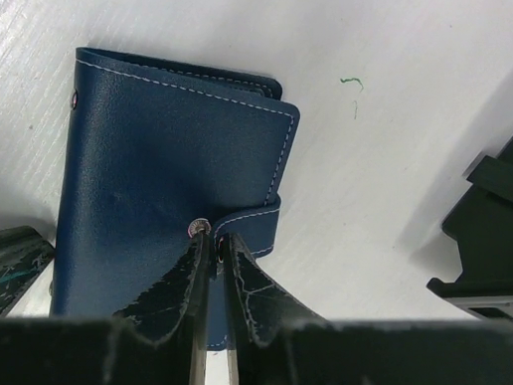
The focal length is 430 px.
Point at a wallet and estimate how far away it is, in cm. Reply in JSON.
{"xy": [182, 133], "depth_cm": 14.4}
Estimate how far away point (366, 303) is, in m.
0.217
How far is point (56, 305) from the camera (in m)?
0.160
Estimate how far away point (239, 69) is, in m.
0.156
